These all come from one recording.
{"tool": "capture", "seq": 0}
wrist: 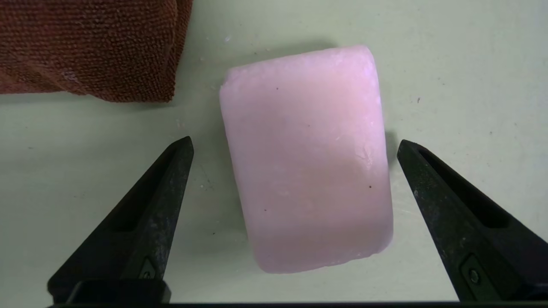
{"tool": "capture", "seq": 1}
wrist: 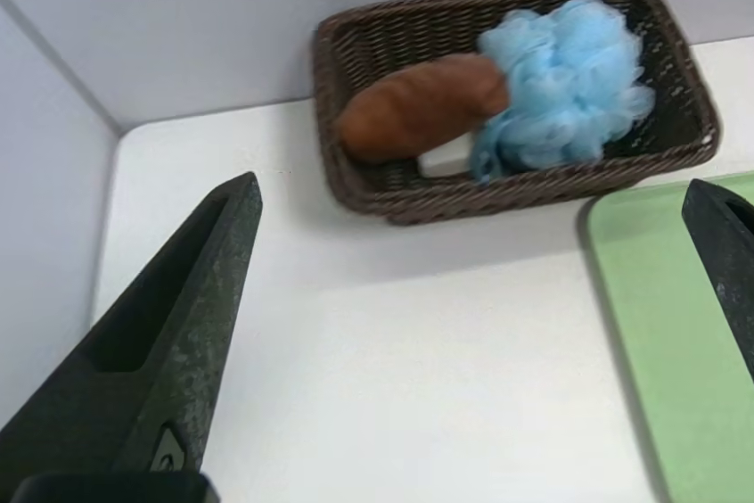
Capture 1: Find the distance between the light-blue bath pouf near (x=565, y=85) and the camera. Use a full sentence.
From where the picture was taken, the light-blue bath pouf near (x=565, y=85) is about 44.2 centimetres away.
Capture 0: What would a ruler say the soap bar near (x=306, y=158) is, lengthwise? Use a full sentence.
The actual length of the soap bar near (x=306, y=158) is close to 8.4 centimetres.
